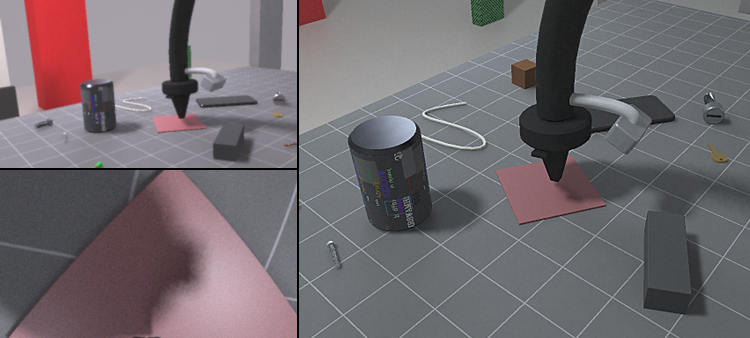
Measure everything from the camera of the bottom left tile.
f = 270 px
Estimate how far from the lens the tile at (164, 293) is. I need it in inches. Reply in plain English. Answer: Around 4.0 in.
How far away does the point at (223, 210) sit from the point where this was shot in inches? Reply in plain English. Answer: Looks like 3.7 in.
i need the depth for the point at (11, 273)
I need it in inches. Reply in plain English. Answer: 3.9 in.
